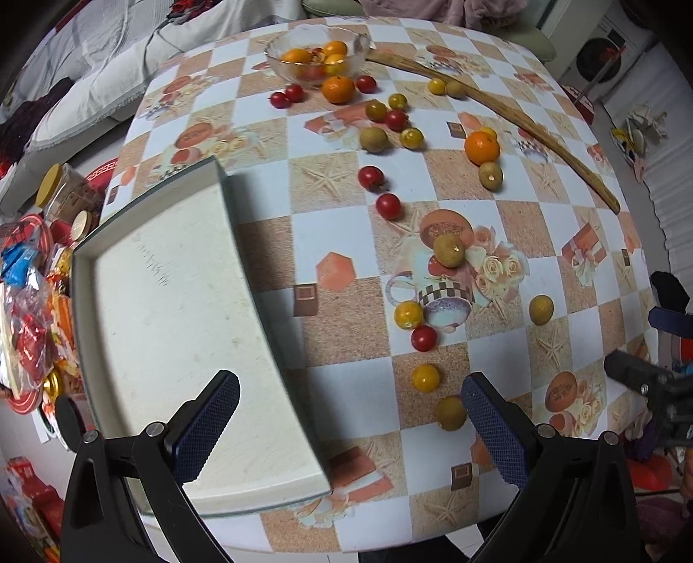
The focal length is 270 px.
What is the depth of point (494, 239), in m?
0.222
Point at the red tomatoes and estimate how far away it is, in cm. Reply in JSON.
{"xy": [389, 206], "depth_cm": 20.6}
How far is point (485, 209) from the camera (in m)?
0.227
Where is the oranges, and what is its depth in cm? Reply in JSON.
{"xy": [482, 147], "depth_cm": 21.0}
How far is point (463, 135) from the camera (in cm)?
24.2
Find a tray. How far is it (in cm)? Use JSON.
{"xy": [130, 269], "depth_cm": 20.4}
